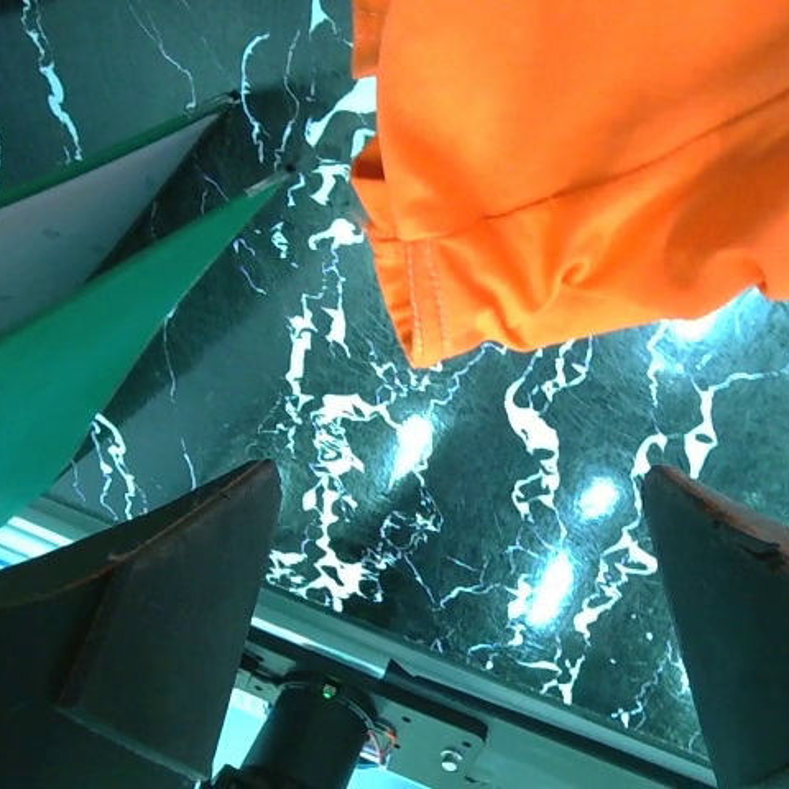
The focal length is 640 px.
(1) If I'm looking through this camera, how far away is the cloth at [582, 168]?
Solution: 18.2 centimetres
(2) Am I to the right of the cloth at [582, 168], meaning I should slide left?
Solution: no
